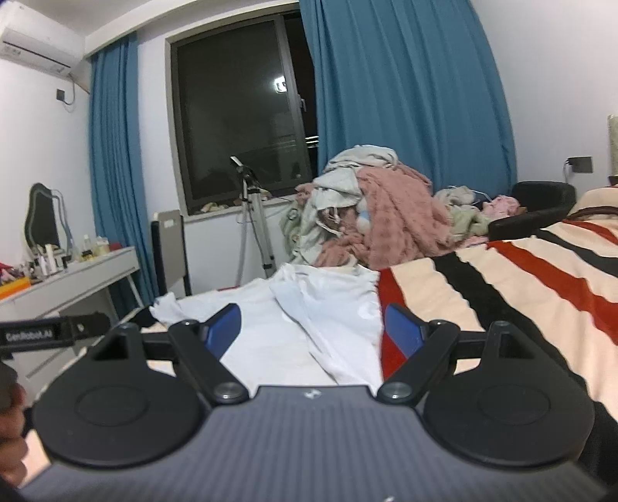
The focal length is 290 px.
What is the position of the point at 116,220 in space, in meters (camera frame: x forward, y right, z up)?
(1.730, -1.455, 0.143)

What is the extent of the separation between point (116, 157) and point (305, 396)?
222.8cm

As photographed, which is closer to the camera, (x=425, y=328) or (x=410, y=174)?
(x=425, y=328)

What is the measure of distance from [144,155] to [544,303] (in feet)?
7.573

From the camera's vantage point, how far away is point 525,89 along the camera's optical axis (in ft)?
4.391

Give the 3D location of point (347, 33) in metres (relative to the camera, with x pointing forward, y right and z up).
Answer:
(1.572, 0.222, 1.408)

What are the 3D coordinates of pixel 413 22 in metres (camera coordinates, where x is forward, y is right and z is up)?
(1.553, 0.720, 1.587)

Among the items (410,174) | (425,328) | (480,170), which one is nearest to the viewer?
(425,328)

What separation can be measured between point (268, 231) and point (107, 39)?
204.7 cm

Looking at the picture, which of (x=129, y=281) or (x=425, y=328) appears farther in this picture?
(x=129, y=281)

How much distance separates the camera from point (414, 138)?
5.627 ft

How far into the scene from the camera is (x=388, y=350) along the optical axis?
0.423 m

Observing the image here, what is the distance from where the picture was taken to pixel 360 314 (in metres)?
0.540

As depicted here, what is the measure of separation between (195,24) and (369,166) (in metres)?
1.778

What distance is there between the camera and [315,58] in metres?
1.617

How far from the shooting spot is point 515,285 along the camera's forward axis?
1.706ft

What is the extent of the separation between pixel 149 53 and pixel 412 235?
2314 millimetres

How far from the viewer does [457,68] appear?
160.0cm

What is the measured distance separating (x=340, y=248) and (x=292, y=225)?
1.243 ft

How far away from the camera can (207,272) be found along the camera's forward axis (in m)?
1.887

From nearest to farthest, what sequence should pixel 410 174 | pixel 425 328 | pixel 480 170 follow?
pixel 425 328 < pixel 410 174 < pixel 480 170

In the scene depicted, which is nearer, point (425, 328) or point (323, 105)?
point (425, 328)

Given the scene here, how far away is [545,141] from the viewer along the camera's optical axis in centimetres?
131.4
